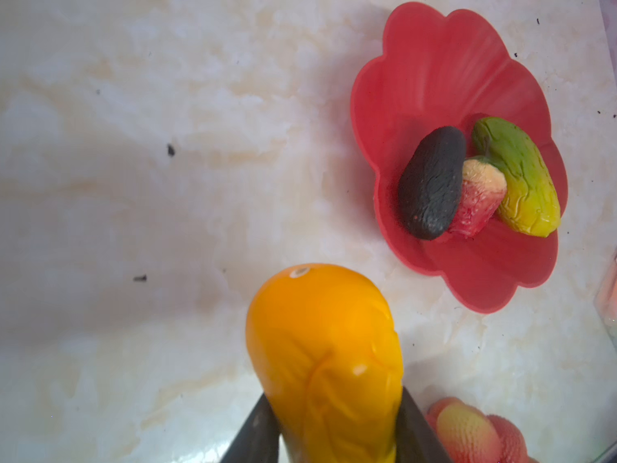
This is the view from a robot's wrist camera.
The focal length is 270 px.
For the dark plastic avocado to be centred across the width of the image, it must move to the left.
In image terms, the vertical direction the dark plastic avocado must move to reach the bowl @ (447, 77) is up.
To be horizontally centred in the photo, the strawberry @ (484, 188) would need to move left.
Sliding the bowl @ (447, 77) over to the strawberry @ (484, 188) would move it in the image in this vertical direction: down.
